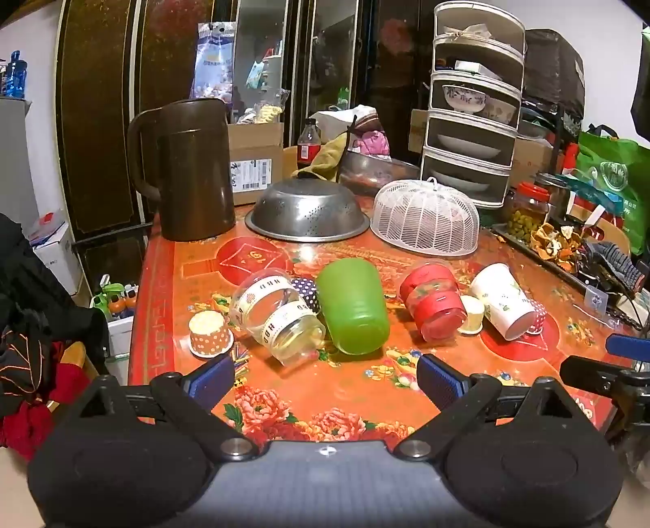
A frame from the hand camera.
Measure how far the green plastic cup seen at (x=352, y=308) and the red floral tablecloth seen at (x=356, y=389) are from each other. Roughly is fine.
I get 7 cm.
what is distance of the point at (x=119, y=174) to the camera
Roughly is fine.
About 83 cm.
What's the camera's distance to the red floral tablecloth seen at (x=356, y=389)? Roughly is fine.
Close to 26 cm.
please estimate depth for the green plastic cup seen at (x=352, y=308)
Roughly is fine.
About 27 cm from the camera.
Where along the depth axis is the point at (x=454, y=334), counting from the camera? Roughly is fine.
Estimated at 33 cm.
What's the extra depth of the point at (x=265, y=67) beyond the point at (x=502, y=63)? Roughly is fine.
Around 44 cm deeper.
